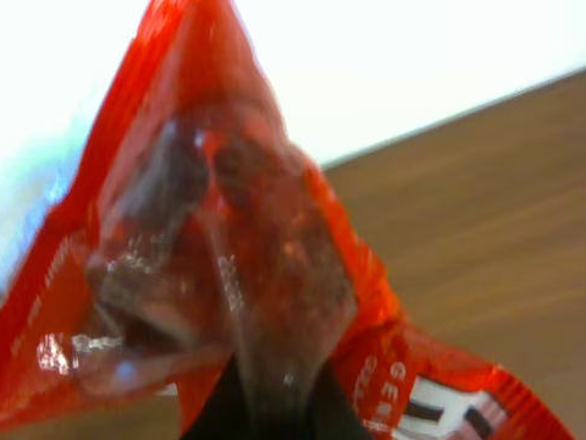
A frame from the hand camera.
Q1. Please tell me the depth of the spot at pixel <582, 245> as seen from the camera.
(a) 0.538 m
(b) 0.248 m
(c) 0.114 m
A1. (b)

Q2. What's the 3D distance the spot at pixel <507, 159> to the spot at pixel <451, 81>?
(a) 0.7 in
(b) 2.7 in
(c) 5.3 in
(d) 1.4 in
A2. (b)

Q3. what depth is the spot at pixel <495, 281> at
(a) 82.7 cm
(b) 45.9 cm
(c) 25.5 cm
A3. (c)

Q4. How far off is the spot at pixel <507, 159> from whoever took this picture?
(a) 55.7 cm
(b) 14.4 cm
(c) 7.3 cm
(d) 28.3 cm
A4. (d)

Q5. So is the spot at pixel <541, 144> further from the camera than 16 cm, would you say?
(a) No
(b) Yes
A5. (b)

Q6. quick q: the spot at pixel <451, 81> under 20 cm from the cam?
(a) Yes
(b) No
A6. (b)

